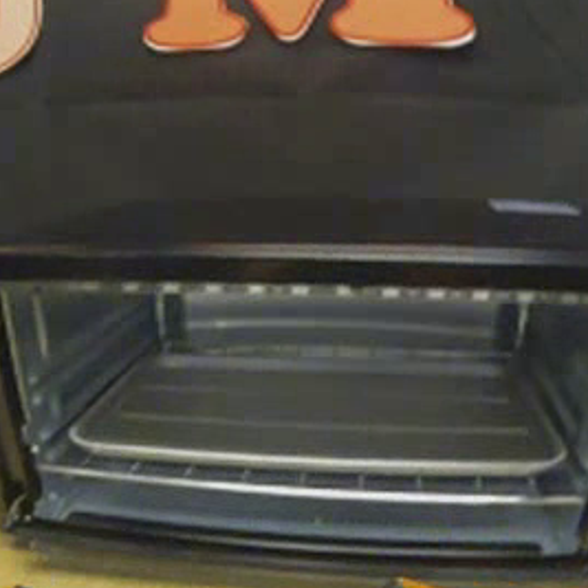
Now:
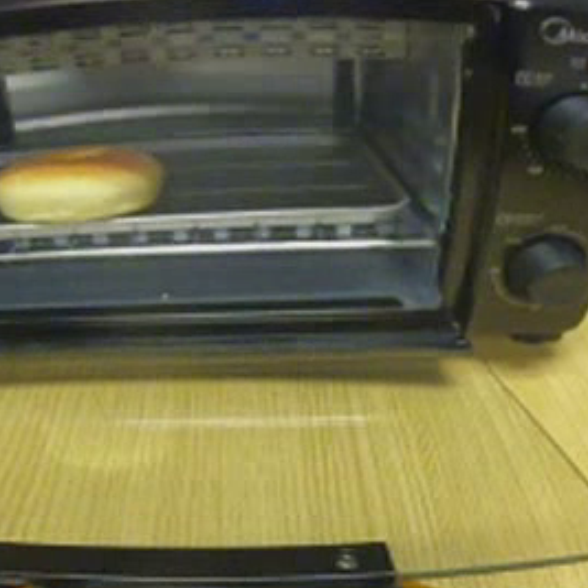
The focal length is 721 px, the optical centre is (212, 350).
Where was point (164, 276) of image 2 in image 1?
[323, 509]
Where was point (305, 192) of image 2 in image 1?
[465, 435]
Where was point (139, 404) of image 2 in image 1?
out of view
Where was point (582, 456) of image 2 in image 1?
out of view
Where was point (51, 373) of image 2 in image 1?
[202, 581]
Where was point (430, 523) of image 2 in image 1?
out of view
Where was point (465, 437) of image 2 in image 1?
out of view
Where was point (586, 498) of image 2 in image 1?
out of view
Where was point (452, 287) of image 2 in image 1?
out of view
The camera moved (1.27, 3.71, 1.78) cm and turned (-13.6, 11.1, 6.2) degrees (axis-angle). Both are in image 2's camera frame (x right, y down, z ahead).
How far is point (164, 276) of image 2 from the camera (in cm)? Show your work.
In image 1: (323, 509)
Lens distortion: too large to triangulate
Estimated depth: about 30.9 cm
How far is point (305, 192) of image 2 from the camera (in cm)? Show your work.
In image 1: (465, 435)
Lens distortion: too large to triangulate
Estimated depth: about 32.9 cm
